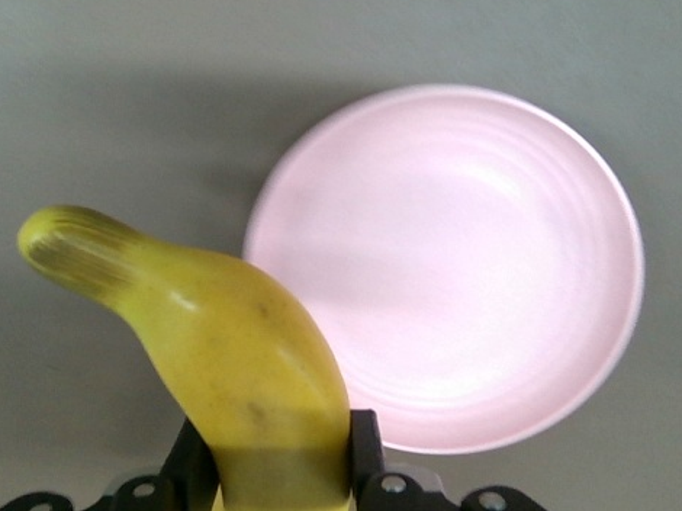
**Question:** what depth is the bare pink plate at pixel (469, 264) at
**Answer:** 29.6 centimeters.

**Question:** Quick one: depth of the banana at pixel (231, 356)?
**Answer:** 12.8 centimeters.

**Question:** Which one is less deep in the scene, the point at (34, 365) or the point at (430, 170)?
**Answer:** The point at (430, 170).

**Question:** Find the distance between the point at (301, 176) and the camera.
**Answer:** 28.3 centimeters.

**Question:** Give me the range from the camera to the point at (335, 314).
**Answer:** 31.0 centimeters.

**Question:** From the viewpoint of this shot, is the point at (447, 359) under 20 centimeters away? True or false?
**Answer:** False.

